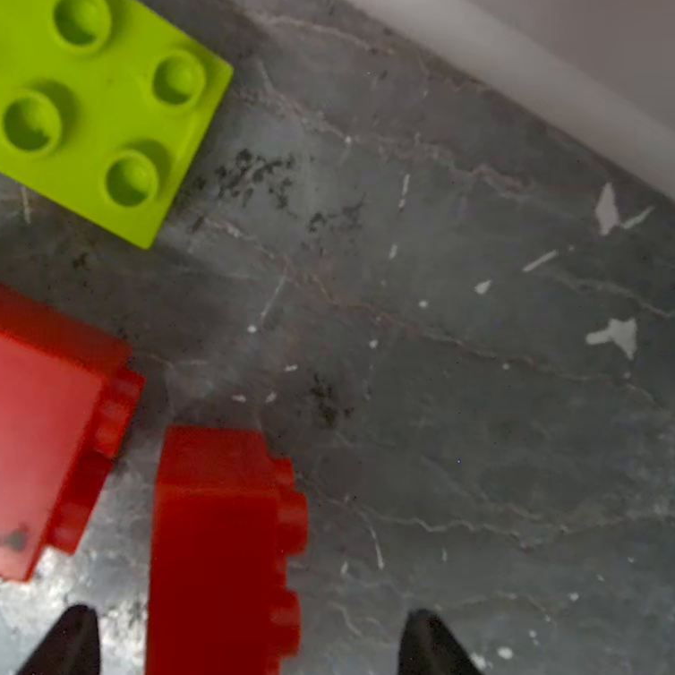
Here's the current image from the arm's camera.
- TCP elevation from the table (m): 0.03
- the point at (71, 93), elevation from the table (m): 0.02
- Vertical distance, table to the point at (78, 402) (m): 0.03
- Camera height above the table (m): 0.12
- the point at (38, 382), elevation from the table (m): 0.03
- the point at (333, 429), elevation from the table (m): 0.00
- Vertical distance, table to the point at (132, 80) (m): 0.02
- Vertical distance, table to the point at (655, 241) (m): 0.00
